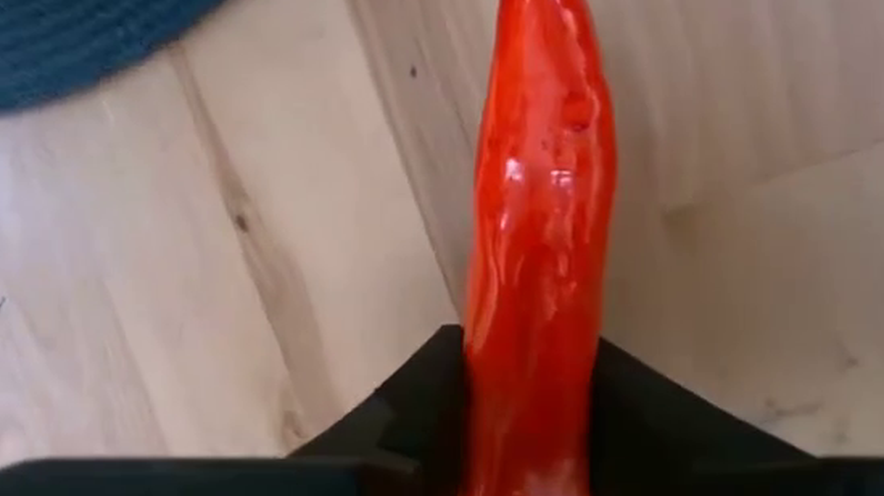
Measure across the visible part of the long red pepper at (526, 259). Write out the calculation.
Real size: about 2.1 cm
Endpoints: (473, 257), (603, 264)
Apparent size = sqrt((603 - 473)^2 + (264 - 257)^2) = 130 px
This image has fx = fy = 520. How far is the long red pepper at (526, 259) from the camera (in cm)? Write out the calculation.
Distance = focal length * real size / apparent size = 520 * 2.1 / 130 = 8.4 cm
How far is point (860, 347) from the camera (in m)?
0.09
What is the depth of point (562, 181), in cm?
8.0
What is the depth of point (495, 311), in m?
0.08
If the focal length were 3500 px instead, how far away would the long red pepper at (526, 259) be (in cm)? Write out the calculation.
Distance = focal length * real size / apparent size = 3500 * 2.1 / 130 = 56.5 cm
